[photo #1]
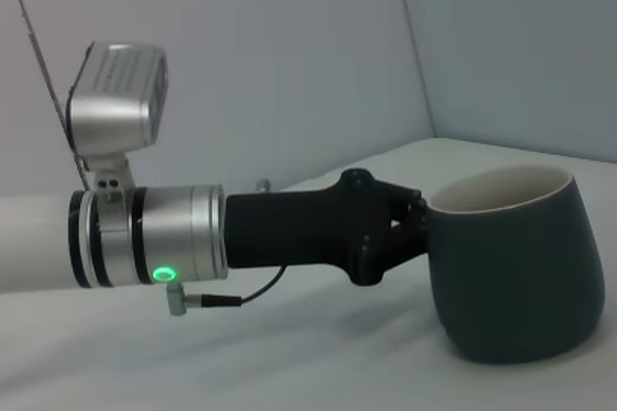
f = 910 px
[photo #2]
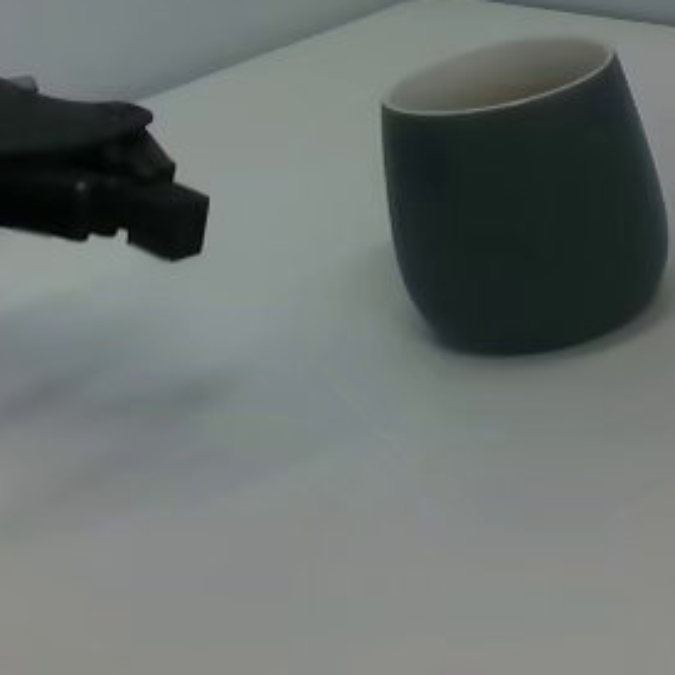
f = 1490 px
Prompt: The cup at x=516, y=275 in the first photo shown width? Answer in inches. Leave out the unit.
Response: 3.6

